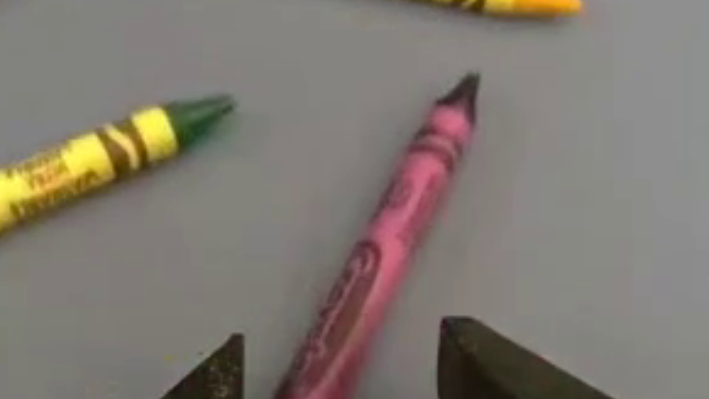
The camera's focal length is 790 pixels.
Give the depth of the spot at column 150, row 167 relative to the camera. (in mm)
The spot at column 150, row 167 appears at a camera distance of 130 mm.

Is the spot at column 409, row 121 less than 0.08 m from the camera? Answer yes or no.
no

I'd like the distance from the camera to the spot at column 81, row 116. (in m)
The estimated depth of the spot at column 81, row 116 from the camera is 0.134 m.

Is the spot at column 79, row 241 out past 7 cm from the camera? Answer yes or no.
yes

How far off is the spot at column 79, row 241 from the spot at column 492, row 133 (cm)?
Straight-line distance, the spot at column 492, row 133 to the spot at column 79, row 241: 7.5 cm.

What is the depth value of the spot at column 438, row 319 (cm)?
The range from the camera to the spot at column 438, row 319 is 12.4 cm.

